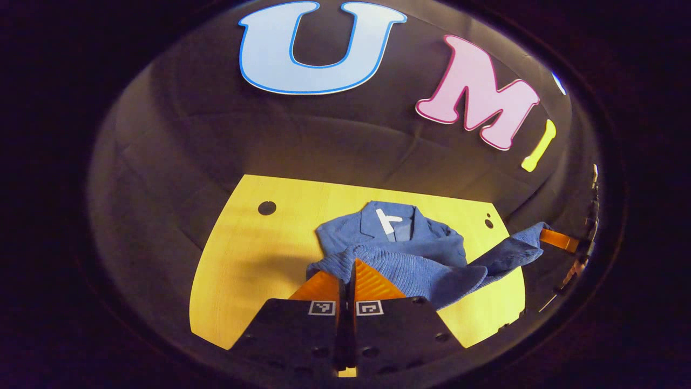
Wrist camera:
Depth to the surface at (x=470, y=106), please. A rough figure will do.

Its depth is about 25 centimetres.

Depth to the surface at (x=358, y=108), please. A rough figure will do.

Its depth is about 31 centimetres.

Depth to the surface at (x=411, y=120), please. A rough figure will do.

Its depth is about 32 centimetres.

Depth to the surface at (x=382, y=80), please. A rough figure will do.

Its depth is about 25 centimetres.

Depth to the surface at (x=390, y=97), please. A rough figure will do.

Its depth is about 28 centimetres.

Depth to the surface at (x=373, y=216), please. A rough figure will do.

Its depth is about 50 centimetres.

